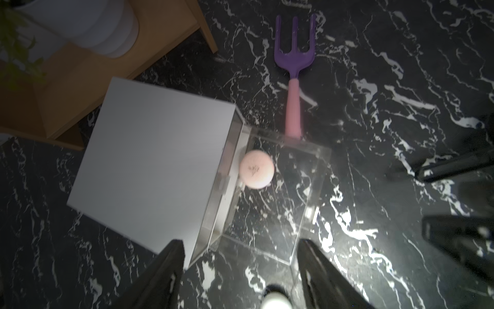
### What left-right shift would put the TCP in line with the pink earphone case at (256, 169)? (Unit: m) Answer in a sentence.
The off-center distance of the pink earphone case at (256, 169) from the gripper centerline is 0.02 metres right.

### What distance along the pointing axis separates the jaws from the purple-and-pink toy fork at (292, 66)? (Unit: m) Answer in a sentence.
Moving straight along its axis, the tool tip reaches the level of the purple-and-pink toy fork at (292, 66) after 0.28 metres.

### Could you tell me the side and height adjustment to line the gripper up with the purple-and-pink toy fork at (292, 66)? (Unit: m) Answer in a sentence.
In the plane normal to the approach direction, the tool must move to align with the purple-and-pink toy fork at (292, 66) by 0.09 metres right and 0.08 metres up.

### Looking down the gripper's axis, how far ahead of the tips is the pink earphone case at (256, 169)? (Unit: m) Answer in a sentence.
In the pointing direction, the distance still to close between the jaws and the pink earphone case at (256, 169) is 0.14 metres.

